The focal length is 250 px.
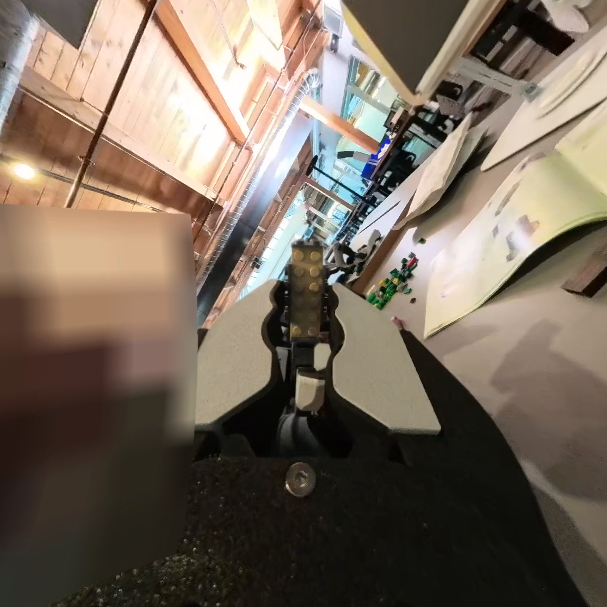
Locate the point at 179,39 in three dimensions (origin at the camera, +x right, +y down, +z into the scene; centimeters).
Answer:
(-129.8, -276.6, 266.4)

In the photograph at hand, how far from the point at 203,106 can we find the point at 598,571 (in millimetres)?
4961

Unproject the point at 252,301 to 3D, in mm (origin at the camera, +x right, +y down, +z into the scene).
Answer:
(-21, -1, 108)

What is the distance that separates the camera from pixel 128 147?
102.34 inches

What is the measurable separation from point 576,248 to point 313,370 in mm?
222

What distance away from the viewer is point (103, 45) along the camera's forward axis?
2.25 metres

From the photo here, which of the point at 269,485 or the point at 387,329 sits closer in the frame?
the point at 269,485

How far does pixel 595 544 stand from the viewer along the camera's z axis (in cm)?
10.8

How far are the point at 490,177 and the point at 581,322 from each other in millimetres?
339

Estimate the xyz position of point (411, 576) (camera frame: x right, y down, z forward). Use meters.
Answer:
(0.016, 0.041, 0.039)

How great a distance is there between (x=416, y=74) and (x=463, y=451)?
22.37 inches

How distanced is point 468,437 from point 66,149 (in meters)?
3.66

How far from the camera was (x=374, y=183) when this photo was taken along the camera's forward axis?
4.18 metres

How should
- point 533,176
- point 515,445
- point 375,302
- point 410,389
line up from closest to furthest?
point 410,389 → point 515,445 → point 533,176 → point 375,302

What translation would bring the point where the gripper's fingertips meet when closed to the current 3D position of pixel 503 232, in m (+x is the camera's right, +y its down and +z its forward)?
(0.210, -0.065, 0.125)

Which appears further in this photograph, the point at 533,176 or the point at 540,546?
the point at 533,176

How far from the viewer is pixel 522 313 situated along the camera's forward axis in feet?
0.68

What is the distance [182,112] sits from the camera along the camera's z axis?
3450mm

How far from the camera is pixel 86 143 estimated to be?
8.429ft

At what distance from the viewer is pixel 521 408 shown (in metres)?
0.17

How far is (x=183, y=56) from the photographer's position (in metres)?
3.03

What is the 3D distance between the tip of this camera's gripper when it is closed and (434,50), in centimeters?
46.1

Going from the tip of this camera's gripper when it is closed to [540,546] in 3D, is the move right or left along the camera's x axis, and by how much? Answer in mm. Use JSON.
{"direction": "right", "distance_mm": 41}

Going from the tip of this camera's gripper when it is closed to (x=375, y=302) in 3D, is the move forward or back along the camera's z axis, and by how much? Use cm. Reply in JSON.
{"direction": "forward", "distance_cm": 42.6}

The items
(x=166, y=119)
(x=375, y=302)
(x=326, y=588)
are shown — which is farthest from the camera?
(x=166, y=119)

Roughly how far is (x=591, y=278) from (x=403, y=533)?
214mm

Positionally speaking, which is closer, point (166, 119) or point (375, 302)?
point (375, 302)
